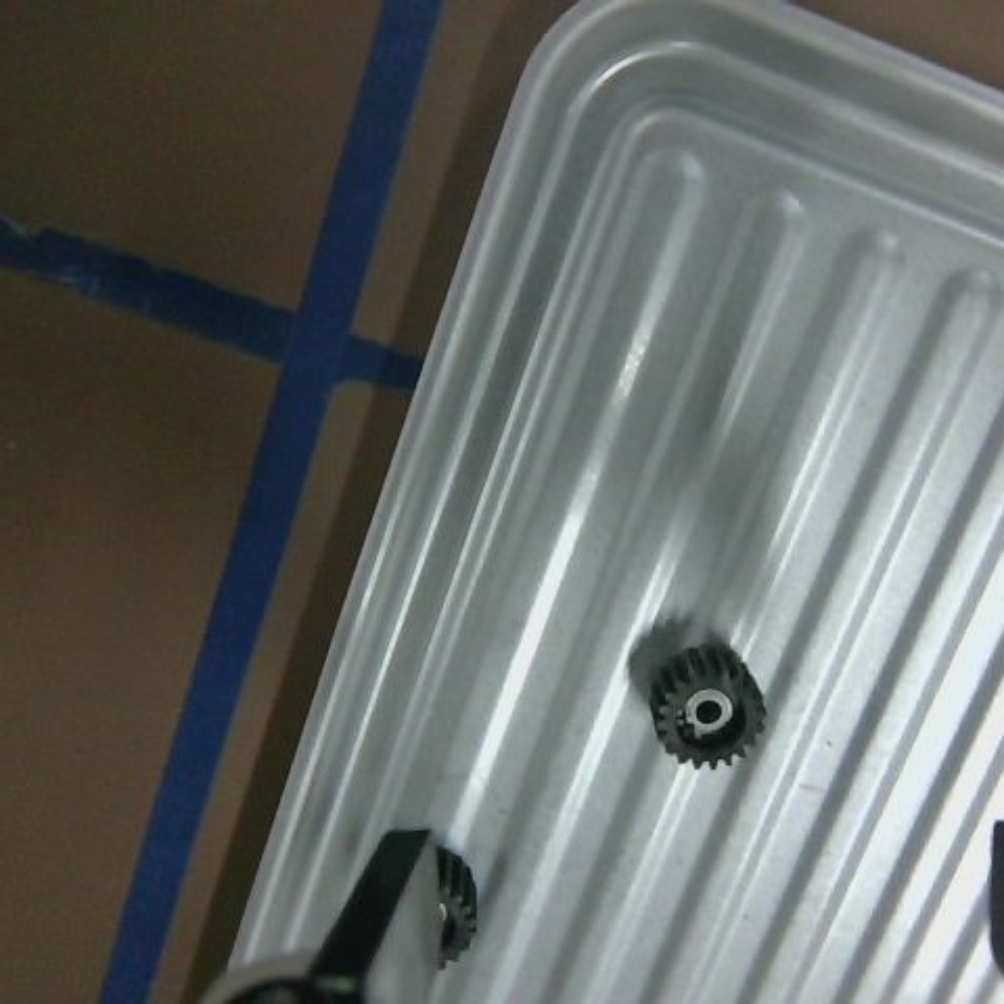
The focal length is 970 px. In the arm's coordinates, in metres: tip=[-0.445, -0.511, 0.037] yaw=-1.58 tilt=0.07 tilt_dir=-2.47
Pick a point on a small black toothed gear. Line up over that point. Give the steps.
Small black toothed gear: pixel (708, 710)
Spot straight below the gripper: (688, 761)
Error right in the image ≈ 0.003 m
Error up in the image ≈ 0.014 m
Image right, in the arm's axes = (cos(yaw), sin(yaw)) = (cos(-1.58), sin(-1.58)) = (-0.009, -1.000)
Image up, in the arm's axes = (-sin(yaw), cos(yaw)) = (1.000, -0.009)
Move = error right * image right + error up * image up = 0.003 * (-0.009, -1.000) + 0.014 * (1.000, -0.009) = (0.014, -0.003) m
Goal = tip + move = (-0.445, -0.511) + (0.014, -0.003) = (-0.431, -0.514) m
Distance to move = sqrt(0.014^2 + (-0.003)^2) = 0.014 m
Already lined up (within 0.02 m)? 0.014 < 0.02, so yes
